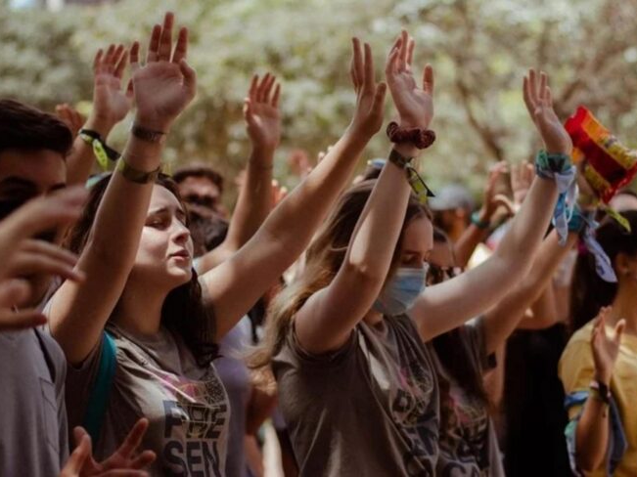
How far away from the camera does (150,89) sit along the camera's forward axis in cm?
344

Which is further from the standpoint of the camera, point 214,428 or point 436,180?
point 436,180

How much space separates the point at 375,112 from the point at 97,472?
5.39 ft

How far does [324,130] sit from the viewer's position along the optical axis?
21.3 meters

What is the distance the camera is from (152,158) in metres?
3.35

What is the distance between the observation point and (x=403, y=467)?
14.5 ft

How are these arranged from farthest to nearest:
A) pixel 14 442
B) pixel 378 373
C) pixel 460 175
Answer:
1. pixel 460 175
2. pixel 378 373
3. pixel 14 442

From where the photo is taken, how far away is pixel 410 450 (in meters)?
4.46

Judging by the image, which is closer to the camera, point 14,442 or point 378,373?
point 14,442

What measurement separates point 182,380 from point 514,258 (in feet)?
5.42

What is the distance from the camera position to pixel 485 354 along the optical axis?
215 inches

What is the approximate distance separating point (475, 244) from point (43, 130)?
14.9 ft

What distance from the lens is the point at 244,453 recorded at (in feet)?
17.7

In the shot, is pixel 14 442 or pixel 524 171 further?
pixel 524 171

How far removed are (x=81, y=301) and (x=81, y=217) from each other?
26.9 inches

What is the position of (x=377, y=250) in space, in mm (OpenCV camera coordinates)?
(168, 35, 4131)

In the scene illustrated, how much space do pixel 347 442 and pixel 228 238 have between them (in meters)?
1.74

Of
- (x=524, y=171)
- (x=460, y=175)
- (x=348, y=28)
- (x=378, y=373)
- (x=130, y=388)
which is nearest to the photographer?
(x=130, y=388)

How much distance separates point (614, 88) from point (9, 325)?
18364 millimetres

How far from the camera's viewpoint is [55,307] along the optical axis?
351 centimetres

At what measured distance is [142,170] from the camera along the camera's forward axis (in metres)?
3.35

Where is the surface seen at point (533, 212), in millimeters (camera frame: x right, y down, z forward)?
(783, -94, 5236)

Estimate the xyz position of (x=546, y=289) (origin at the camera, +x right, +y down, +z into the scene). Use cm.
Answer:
(105, 24, 662)
